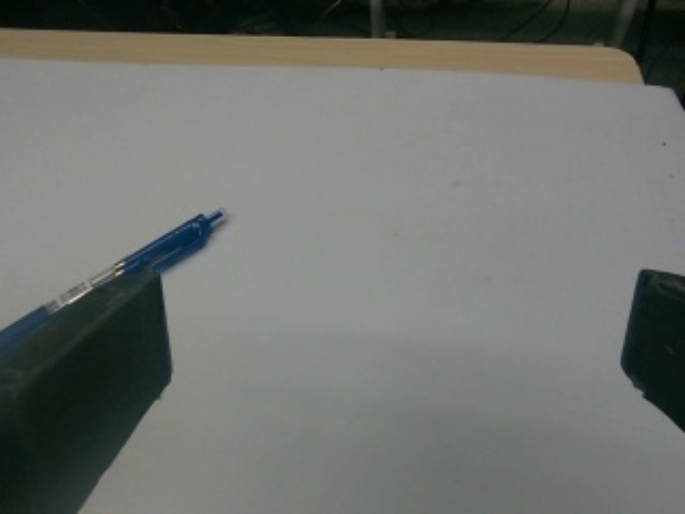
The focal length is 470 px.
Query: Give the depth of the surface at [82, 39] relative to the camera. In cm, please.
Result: roughly 47.6 cm
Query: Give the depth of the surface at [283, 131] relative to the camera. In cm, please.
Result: roughly 30.6 cm
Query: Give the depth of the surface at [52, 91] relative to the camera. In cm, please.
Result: roughly 37.0 cm
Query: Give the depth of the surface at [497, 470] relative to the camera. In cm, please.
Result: roughly 16.5 cm
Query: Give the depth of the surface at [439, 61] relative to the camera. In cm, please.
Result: roughly 38.5 cm
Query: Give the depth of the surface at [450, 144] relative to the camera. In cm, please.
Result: roughly 28.4 cm
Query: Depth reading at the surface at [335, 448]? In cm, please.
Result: roughly 17.5 cm
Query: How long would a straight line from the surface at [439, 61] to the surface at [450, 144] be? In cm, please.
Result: roughly 13.9 cm
